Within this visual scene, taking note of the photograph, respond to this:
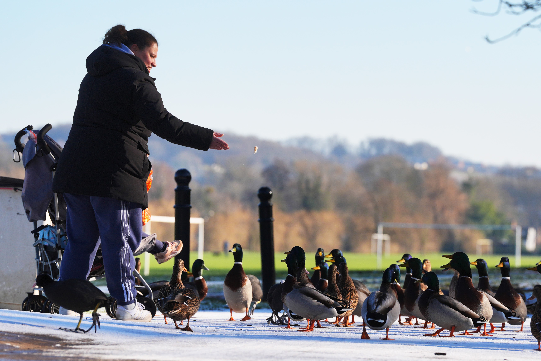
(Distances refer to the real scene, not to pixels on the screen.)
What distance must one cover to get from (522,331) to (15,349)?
20.9 ft

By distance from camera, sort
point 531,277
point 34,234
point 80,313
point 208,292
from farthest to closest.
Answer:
point 531,277 → point 208,292 → point 34,234 → point 80,313

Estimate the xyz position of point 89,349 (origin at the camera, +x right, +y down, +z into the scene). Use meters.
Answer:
(-0.89, 0.83, 6.19)

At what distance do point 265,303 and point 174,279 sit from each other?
7.03 metres

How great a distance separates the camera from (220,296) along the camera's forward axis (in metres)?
19.1

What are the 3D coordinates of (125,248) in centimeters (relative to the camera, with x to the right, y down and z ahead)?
(-91, 43, 791)

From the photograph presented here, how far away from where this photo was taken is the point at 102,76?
7852 mm

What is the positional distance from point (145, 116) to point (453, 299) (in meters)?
3.31

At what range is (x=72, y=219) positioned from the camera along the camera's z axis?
25.7 ft

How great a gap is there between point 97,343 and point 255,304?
6.18 meters

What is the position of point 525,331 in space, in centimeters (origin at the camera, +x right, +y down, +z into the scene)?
(229, 135, 1128)

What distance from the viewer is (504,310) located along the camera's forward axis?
11.0m

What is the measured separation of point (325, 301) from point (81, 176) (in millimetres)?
2692

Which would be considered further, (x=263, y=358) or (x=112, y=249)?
(x=112, y=249)

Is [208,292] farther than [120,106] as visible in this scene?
Yes

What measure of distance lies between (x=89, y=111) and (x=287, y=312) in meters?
3.05

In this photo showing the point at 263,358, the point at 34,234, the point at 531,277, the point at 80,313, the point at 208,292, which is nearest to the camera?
the point at 263,358

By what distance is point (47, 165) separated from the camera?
9.46 metres

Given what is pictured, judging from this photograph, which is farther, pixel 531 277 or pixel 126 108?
pixel 531 277

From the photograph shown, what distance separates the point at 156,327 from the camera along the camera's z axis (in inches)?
340

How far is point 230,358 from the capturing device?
5980mm

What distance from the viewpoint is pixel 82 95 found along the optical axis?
312 inches

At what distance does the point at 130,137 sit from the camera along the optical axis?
7.89 m
